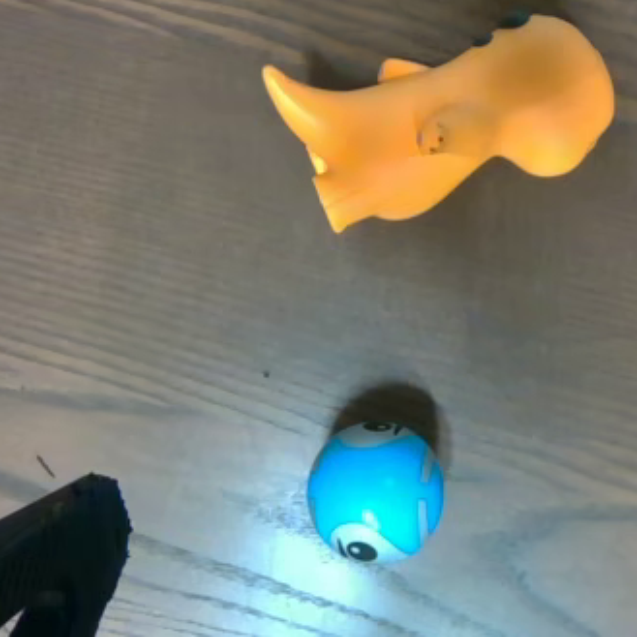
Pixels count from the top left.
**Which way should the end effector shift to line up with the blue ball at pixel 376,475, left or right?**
Left

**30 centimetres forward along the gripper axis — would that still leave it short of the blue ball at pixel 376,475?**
No

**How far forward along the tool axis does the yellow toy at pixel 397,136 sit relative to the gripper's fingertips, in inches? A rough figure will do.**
7 inches

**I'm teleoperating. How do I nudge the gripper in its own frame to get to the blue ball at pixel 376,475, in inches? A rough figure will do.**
1 inch to the left, 4 inches down, 5 inches forward

